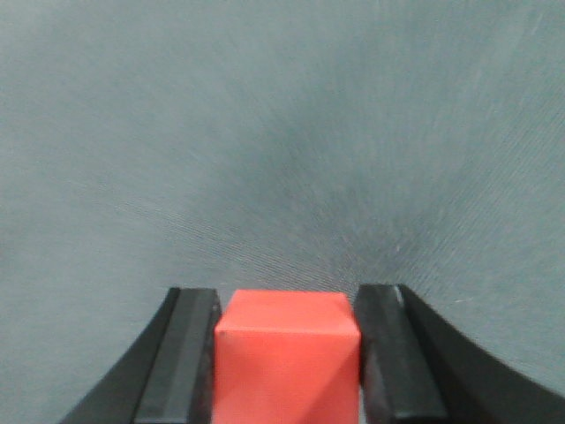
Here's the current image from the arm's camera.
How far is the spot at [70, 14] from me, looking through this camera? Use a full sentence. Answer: The distance between the lens and the spot at [70, 14] is 30.9 centimetres.
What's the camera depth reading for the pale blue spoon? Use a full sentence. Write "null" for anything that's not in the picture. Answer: null
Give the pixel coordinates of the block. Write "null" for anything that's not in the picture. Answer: [288, 353]
